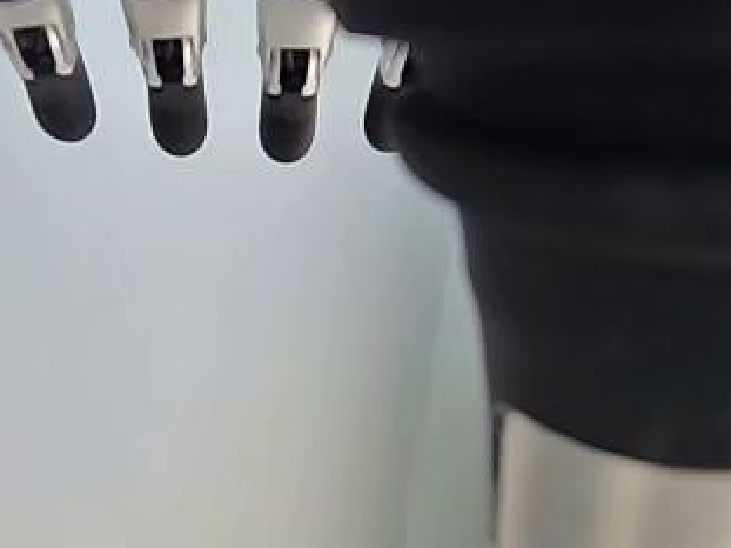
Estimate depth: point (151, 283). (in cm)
99
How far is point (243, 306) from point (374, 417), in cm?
35
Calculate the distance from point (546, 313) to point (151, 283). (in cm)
97
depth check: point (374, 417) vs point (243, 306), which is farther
point (374, 417)
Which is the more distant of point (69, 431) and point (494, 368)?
point (69, 431)
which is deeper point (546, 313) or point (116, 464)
point (116, 464)
